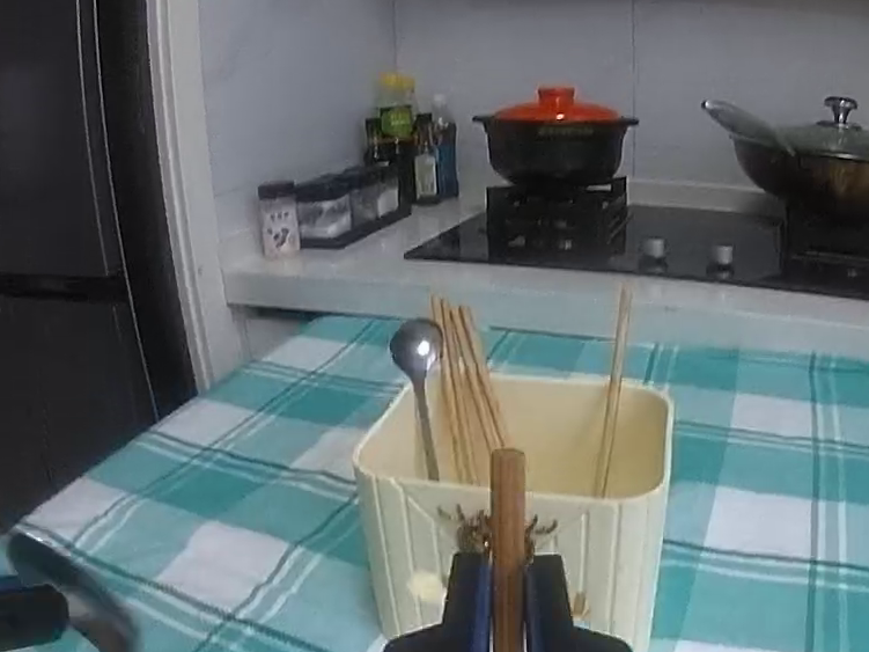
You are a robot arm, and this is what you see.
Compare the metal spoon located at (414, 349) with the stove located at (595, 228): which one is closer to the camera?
The metal spoon.
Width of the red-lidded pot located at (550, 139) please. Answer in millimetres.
201 mm.
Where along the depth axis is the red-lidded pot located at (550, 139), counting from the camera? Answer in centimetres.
95.3 cm.
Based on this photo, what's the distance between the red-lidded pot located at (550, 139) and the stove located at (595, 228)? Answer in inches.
5.6 in.
